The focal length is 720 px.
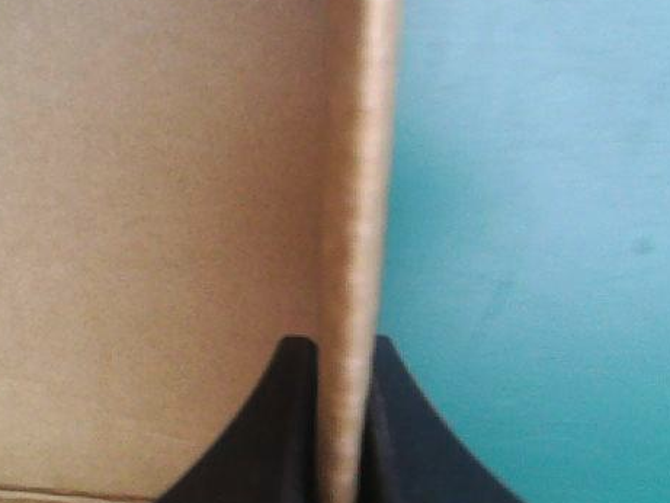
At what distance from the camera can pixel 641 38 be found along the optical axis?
184 millimetres

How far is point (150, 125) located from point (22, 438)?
94 mm

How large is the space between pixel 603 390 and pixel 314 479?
0.142 m

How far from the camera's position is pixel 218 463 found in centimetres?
8.2

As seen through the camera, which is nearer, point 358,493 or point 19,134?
point 358,493

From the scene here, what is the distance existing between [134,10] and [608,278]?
0.470 ft

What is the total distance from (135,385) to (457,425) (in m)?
0.093

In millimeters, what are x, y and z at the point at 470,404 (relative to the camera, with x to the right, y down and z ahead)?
(39, 45, 215)

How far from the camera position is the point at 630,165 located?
0.635 feet

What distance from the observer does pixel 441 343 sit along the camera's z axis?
8.22 inches

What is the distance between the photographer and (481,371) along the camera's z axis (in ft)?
0.694

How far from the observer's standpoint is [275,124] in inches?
6.54

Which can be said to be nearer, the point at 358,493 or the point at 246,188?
the point at 358,493

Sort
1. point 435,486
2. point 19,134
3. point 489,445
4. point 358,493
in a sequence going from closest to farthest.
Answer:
point 435,486, point 358,493, point 19,134, point 489,445

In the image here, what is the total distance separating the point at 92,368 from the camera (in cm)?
18.9

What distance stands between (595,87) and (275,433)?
0.140 metres

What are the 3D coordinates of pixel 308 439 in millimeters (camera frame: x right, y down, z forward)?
(-3, 23, 92)

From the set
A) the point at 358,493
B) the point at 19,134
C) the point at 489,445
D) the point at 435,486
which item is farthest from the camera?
the point at 489,445

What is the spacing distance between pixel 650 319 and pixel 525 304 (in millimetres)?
36

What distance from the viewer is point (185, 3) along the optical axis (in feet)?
0.514

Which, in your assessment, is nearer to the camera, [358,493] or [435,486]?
[435,486]

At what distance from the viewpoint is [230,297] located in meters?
0.181

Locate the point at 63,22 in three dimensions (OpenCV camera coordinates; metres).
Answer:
(-0.061, -0.051, 0.158)
